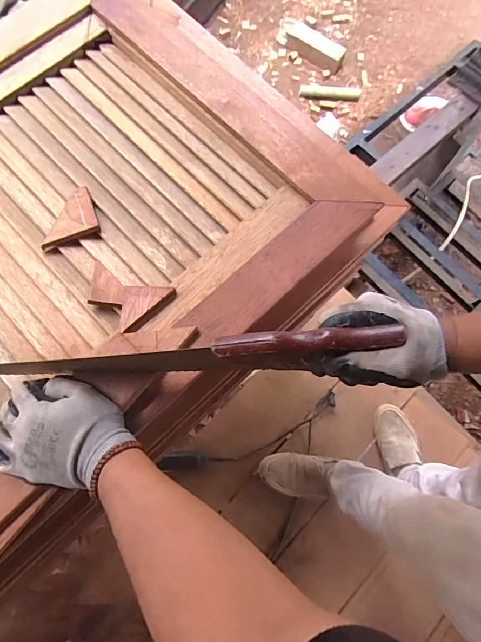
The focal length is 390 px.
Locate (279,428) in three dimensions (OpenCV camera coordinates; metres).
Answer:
(0.113, 0.310, 1.122)

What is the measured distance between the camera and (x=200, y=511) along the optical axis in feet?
1.008

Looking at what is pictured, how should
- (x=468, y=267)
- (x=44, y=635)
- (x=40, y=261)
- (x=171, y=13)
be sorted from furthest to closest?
(x=468, y=267) → (x=44, y=635) → (x=171, y=13) → (x=40, y=261)

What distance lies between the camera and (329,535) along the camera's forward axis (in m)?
1.074

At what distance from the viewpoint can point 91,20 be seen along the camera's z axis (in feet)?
1.964

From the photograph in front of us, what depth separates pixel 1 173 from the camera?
54.5cm

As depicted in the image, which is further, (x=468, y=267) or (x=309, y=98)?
(x=309, y=98)

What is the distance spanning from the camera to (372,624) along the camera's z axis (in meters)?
0.962

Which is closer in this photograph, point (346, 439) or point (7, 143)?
point (7, 143)

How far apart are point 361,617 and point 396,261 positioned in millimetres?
1498

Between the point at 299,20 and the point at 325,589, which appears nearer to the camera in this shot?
the point at 325,589

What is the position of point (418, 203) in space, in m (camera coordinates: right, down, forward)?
(0.850, -0.561, 1.860)

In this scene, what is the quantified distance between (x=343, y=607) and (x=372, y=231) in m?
0.957

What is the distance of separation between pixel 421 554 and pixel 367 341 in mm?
423

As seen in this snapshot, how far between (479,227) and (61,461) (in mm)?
2144

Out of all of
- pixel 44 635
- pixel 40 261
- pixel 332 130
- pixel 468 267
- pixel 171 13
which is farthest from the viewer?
pixel 332 130

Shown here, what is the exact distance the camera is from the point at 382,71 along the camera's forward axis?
2230mm

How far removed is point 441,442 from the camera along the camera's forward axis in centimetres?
111.4

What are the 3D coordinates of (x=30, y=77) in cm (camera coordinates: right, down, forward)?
(-31.3, -36.2, 58.1)

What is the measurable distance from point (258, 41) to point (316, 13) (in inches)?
15.32

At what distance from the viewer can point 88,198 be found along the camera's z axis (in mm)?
521

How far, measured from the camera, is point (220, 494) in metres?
1.091

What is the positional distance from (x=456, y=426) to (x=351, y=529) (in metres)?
0.423
